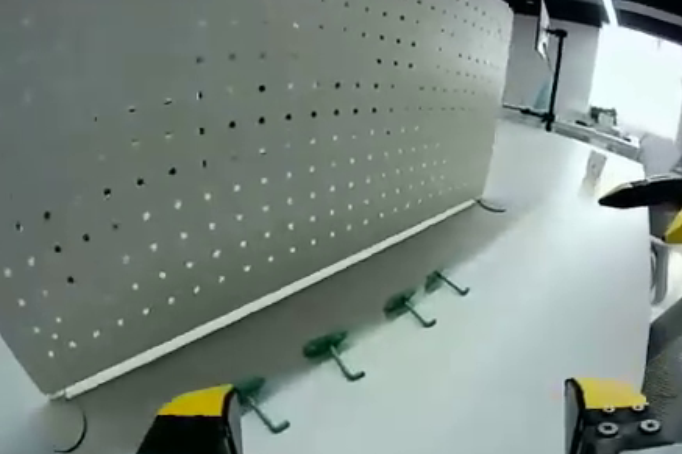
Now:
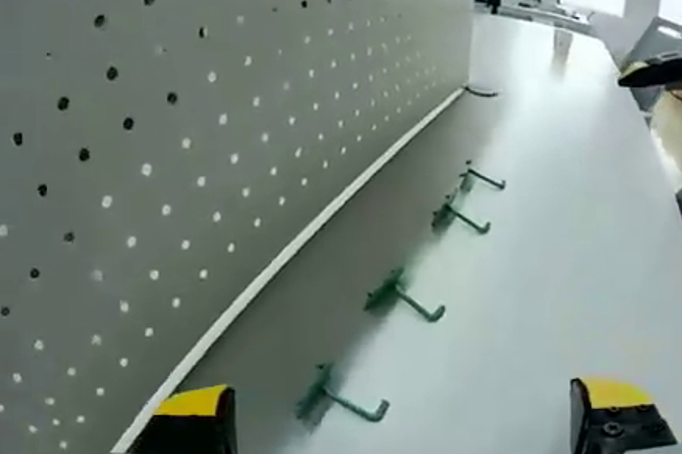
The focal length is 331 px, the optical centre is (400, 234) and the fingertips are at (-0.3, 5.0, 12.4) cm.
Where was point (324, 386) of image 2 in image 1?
[250, 395]
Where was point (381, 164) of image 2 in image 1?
[366, 255]
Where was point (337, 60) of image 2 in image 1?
[337, 161]
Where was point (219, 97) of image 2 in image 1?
[236, 171]
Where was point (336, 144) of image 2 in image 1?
[326, 227]
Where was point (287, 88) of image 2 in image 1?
[290, 176]
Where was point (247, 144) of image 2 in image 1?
[251, 209]
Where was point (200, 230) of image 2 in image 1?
[203, 258]
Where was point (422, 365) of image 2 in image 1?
[328, 408]
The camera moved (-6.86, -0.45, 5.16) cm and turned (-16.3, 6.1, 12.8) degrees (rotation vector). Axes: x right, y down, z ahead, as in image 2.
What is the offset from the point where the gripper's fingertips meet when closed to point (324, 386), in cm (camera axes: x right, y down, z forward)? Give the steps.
In image 1: (250, 395)
Lens distortion: too large to triangulate
Estimated depth ≈ 17.8 cm
Right of the camera ≈ -4.5 cm
Down from the camera ≈ 9.0 cm
Offset = (right, down, depth) - fingertips = (-4.5, 9.0, 17.8) - (-0.3, 5.0, 12.4) = (-4.2, 4.0, 5.4) cm
Between the fingers? no
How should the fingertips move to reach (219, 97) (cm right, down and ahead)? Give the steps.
In image 1: (236, 171)
Lens distortion: large, but it mostly cancels out here
Corrected for the turn = (236, 171) rotated by (16.3, -6.1, -12.8) degrees = (149, 108)
Parallax in x = 149 - 219 = -70 px
Pixels from centre = 149 - 400 = -251 px
Depth = (focal length × move right - pixels from centre × move ahead) / parallax = (331 × (-6.86) - (-251) × 5.16) / (-70) = (-2270.66 - (-1295.16)) / (-70) = -975.5 / (-70) = 13.9 cm
Right of the camera ≈ -9.2 cm
Down from the camera ≈ -7.0 cm
Offset = (right, down, depth) - fingertips = (-9.2, -7.0, 13.9) - (-0.3, 5.0, 12.4) = (-8.9, -12.0, 1.5) cm
Between the fingers? no
